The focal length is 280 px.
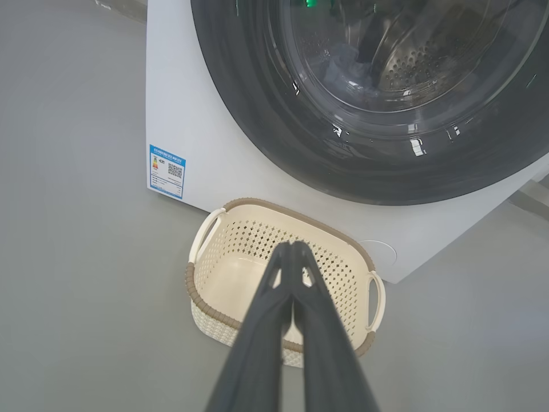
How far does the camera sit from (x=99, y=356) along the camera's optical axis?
1.245 ft

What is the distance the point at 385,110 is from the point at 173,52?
29.1 centimetres

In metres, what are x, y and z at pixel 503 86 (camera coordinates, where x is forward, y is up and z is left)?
(0.292, 0.139, -0.265)

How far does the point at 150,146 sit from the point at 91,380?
1.115ft

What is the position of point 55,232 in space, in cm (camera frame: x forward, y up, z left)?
(46.6, -4.2, 34.8)

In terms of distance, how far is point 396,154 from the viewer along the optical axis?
0.367m

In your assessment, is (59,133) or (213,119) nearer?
(213,119)

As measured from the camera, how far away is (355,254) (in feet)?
1.577

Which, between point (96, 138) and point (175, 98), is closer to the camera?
point (175, 98)

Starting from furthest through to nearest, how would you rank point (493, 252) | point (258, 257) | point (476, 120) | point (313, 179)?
point (493, 252), point (258, 257), point (313, 179), point (476, 120)

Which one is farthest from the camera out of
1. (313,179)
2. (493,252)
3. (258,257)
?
(493,252)

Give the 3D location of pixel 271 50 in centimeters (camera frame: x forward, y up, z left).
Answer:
(33.2, 18.8, 0.3)

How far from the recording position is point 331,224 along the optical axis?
0.511 meters

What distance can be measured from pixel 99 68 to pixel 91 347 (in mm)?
729

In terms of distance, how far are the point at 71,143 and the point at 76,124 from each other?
0.212 feet

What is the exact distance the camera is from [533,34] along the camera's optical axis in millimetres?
251

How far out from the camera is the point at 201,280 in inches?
17.47

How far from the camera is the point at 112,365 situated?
378 millimetres

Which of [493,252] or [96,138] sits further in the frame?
[493,252]

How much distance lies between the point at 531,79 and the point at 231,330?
439 mm

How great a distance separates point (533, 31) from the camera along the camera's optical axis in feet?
0.821

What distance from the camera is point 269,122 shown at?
36.7 centimetres

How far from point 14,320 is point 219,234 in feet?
0.924
